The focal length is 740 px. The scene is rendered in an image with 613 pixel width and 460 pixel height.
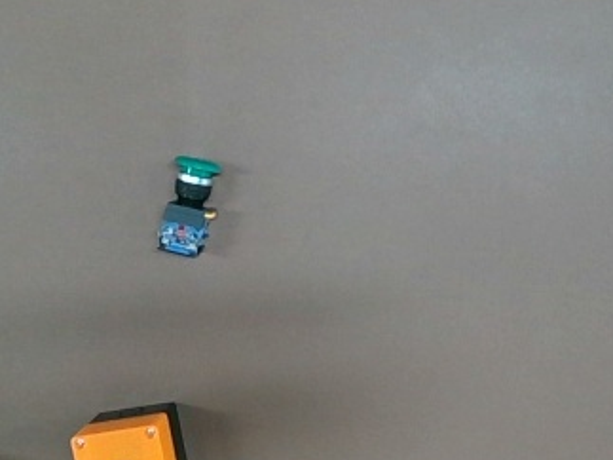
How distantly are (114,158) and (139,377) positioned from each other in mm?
190

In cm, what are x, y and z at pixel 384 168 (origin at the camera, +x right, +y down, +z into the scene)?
(6.6, -5.1, 61.9)

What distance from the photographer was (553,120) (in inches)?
23.80

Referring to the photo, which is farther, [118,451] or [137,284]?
[137,284]

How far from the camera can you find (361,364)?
0.633 meters

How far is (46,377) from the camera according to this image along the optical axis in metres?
0.656

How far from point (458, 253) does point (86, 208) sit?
12.60 inches

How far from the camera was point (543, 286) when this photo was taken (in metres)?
0.616

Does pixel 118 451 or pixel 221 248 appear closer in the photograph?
pixel 118 451

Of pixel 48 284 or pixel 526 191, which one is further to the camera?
pixel 48 284

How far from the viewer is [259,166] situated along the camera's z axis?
628 mm

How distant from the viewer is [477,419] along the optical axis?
629mm

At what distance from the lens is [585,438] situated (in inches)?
24.51

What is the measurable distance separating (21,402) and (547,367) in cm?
46.4

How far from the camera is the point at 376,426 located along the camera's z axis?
0.637 metres

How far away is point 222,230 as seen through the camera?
0.634m

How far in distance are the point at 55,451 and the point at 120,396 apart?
7.9cm

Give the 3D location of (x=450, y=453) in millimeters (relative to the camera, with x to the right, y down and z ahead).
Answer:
(128, 197, 633)

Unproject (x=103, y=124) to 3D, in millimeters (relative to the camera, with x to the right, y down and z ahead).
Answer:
(-170, -88, 635)

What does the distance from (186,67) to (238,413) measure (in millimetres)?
299

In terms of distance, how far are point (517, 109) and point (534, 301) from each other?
0.534 feet
